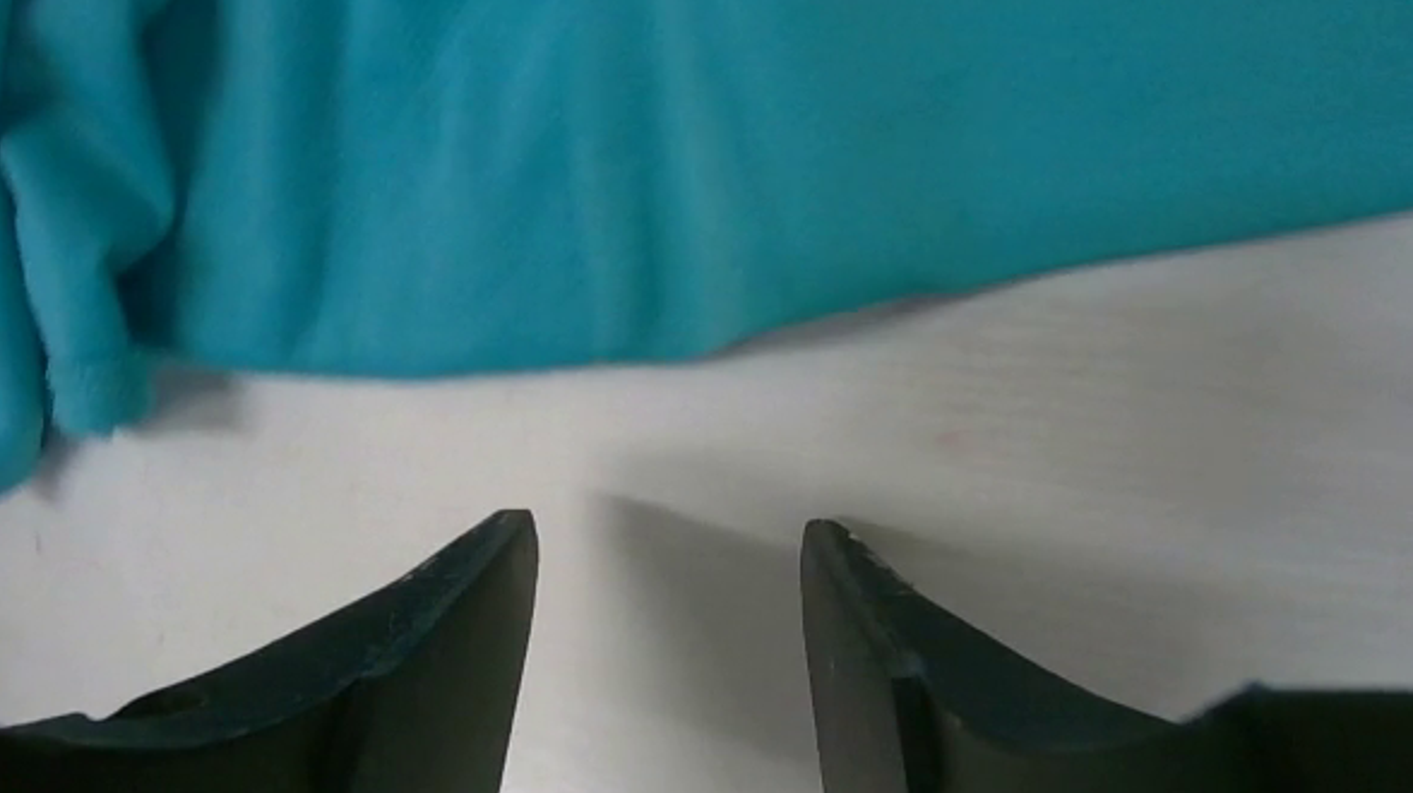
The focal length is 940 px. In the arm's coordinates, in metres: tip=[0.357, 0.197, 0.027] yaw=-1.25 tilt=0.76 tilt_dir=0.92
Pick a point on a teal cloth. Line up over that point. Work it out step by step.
Teal cloth: at (380, 114)
Where the gripper would land: (707, 518)
Gap right in the picture ~ -0.062 m
Gap up in the picture ~ 0.067 m
Picture right, in the arm's axes = (cos(yaw), sin(yaw)) = (cos(-1.25), sin(-1.25)) = (0.315, -0.949)
Picture up, in the arm's axes = (-sin(yaw), cos(yaw)) = (0.949, 0.315)
Move = gap right * picture right + gap up * picture up = -0.062 * (0.315, -0.949) + 0.067 * (0.949, 0.315) = (0.044, 0.080) m
New position = tip + move = (0.357, 0.197) + (0.044, 0.080) = (0.401, 0.277) m
Length of the move = sqrt(0.044**2 + 0.080**2) = 0.091 m
Lined up before the move (within 0.02 m)? 0.091 >= 0.02, so no
